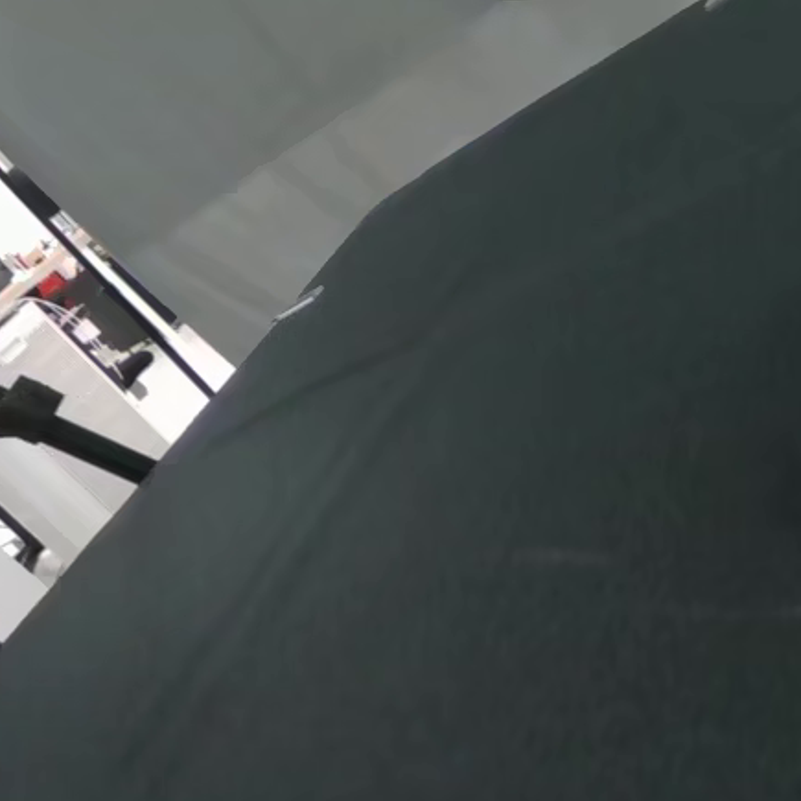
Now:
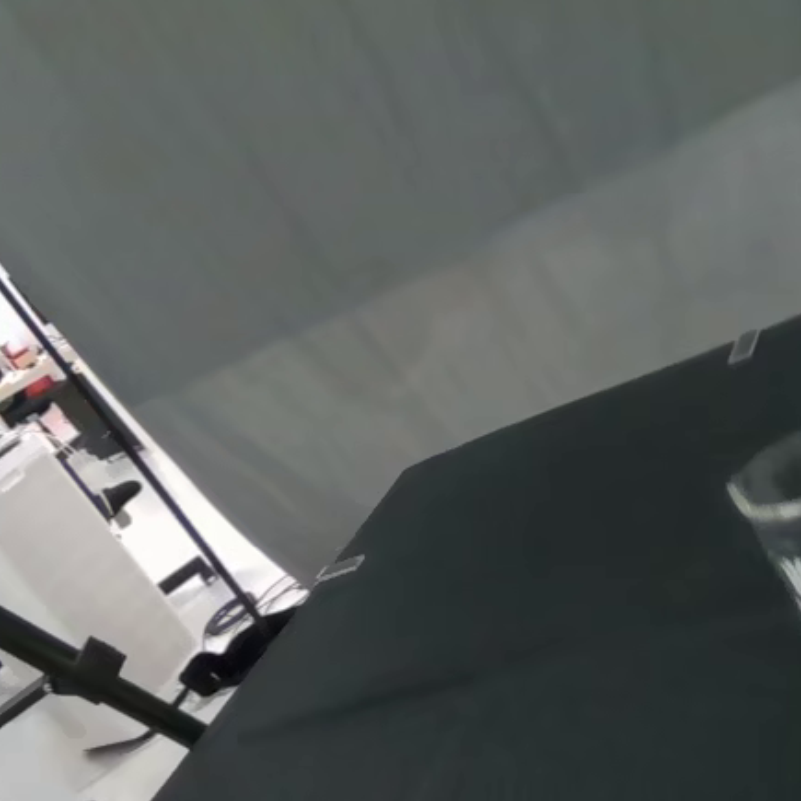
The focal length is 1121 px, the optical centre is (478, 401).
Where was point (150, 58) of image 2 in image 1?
out of view
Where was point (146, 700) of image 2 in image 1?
[97, 442]
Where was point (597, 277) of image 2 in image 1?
[586, 51]
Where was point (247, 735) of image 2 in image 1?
[198, 454]
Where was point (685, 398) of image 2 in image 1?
[659, 53]
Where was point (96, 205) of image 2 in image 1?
[54, 39]
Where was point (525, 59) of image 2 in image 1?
out of view
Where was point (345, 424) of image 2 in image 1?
hidden
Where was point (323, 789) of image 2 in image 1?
[266, 470]
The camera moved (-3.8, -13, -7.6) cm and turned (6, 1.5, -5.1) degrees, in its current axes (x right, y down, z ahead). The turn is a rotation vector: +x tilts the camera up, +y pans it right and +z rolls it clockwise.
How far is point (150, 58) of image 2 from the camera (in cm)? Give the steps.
Same point in image 1: out of view, so can't triangulate
Estimated depth ≈ 192.7 cm
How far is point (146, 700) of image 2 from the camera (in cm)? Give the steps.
Same point in image 1: (97, 442)
Lens distortion: small
Without the rotation = (97, 442) rotated by (-6, -1.5, 5.1) degrees = (53, 525)
Parallax in y = 525 - 700 = -175 px
Pixels from centre = 525 - 401 = 124 px
Depth = (focal length × move down - pixels from centre × move ahead) / parallax = (1121 × (-13) - 124 × (-7.6)) / (-175) = (-14573 - (-942.4)) / (-175) = -13630.6 / (-175) = 77.9 cm
